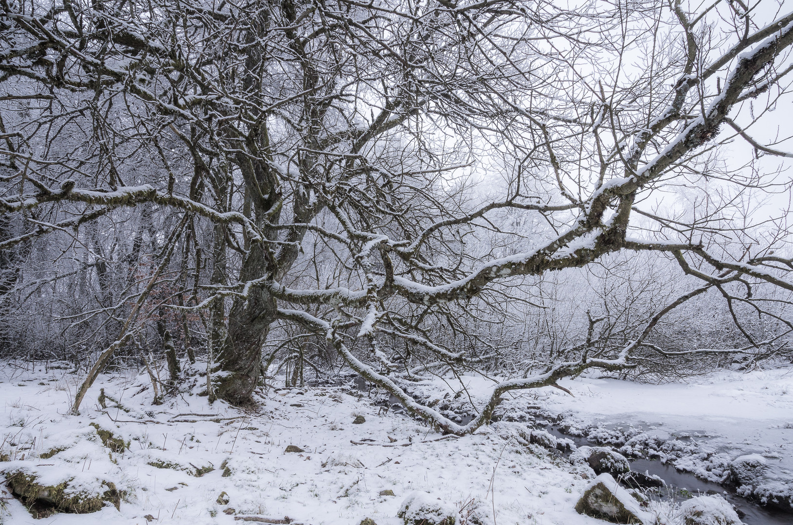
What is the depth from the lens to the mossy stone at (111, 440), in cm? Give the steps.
Edge pixels: (89, 425), (128, 447)
Physical size across the view: about 36.6 cm
Apparent size = sqrt((128 - 89)^2 + (447 - 425)^2) = 45 px
Focal length: about 380 px
Depth = focal length * physical size / apparent size = 380 * 36.6 / 45 = 309.1 cm
